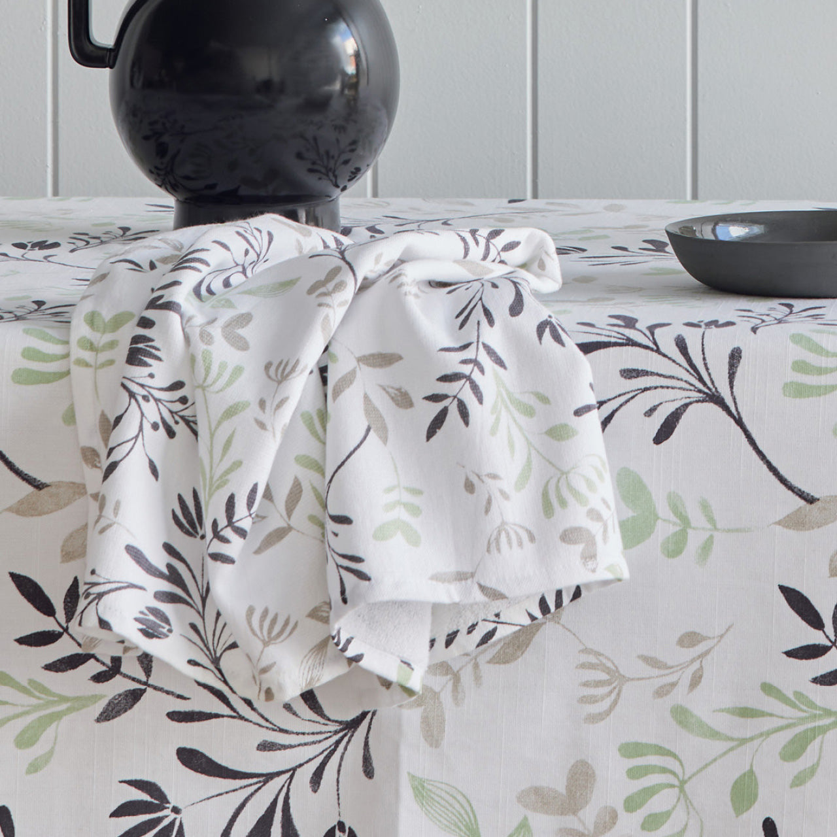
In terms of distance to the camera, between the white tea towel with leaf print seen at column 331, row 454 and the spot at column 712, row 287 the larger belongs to the spot at column 712, row 287.
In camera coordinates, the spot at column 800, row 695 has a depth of 99.9cm.
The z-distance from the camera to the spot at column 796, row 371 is 100.1cm.
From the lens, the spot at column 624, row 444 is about 100.7cm away.
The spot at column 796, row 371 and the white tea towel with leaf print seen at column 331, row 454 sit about 31.0cm from each other.
